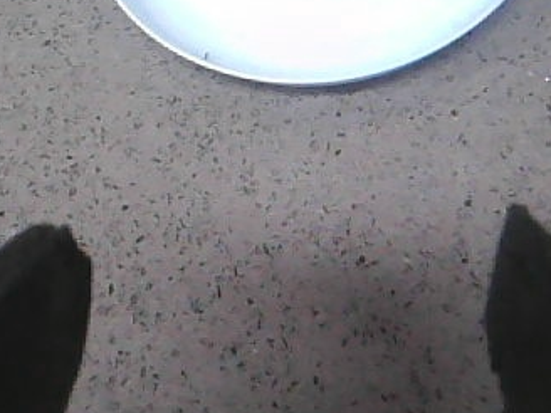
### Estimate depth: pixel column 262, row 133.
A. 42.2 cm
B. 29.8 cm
B.

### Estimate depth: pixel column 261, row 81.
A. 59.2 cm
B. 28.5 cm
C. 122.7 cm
B.

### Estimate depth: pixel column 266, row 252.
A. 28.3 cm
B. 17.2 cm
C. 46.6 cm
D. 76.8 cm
A.

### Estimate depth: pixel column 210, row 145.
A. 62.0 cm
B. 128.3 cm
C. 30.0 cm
C.

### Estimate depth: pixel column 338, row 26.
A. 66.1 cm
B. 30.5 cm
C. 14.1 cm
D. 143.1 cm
B.

